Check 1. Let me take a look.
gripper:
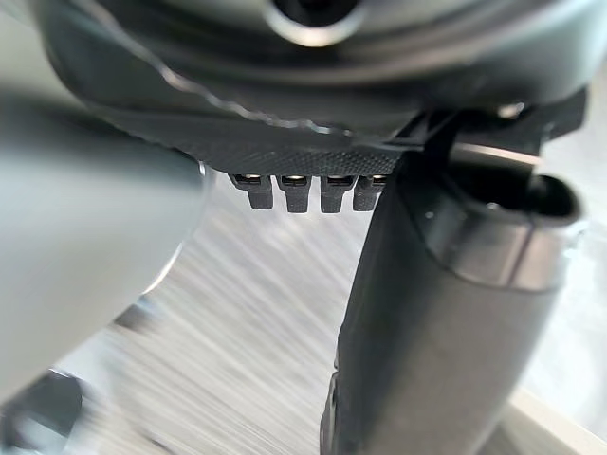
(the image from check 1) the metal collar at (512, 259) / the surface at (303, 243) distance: 59.8 cm
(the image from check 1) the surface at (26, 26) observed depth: 10.2 cm
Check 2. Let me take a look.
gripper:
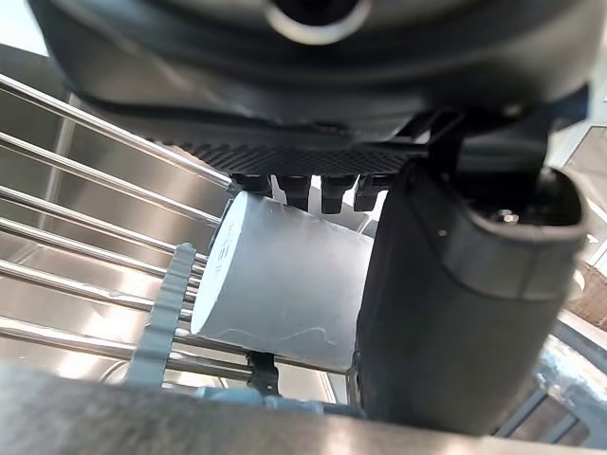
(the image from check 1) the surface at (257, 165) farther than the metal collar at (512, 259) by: 3.8 cm
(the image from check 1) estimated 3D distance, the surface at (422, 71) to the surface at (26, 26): 15.0 cm
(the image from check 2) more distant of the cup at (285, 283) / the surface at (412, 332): the cup at (285, 283)
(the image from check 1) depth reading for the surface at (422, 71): 4.1 cm
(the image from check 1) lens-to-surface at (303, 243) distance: 63.8 cm
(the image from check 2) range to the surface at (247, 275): 10.1 cm
